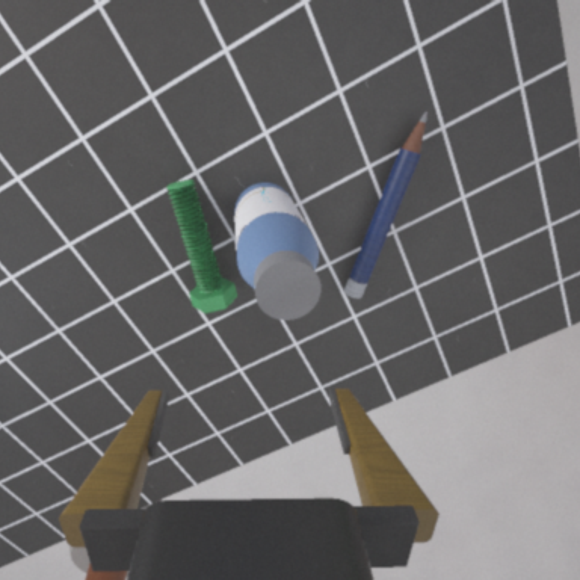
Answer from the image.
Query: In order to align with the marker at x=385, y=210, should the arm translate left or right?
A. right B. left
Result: A
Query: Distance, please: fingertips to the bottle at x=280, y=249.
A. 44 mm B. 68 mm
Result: B
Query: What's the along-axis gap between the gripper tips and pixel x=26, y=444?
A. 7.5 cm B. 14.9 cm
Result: B
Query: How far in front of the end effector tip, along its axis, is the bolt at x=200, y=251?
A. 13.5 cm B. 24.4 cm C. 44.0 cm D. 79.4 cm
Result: A
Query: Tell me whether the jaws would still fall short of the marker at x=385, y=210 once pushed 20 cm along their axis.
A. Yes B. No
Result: B
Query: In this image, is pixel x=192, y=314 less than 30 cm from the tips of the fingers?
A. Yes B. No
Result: A
